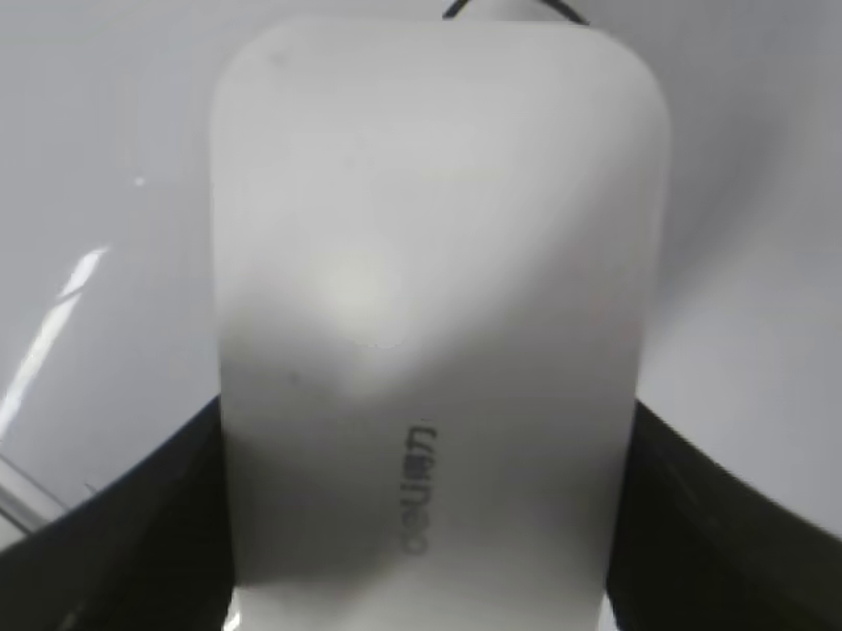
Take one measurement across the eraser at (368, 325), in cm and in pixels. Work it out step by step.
Physical size ≈ 6.0 cm
Endpoints: (217, 325), (642, 325)
Apparent size = 642 - 217 = 425 px
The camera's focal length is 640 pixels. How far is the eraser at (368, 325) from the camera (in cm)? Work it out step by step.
Distance = focal length * physical size / apparent size = 640 * 6.0 / 425 = 9.0 cm
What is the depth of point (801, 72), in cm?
20.4
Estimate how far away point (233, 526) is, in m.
0.101
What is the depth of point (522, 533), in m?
0.097
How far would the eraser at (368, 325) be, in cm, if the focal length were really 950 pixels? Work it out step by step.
Distance = focal length * physical size / apparent size = 950 * 6.0 / 425 = 13.4 cm
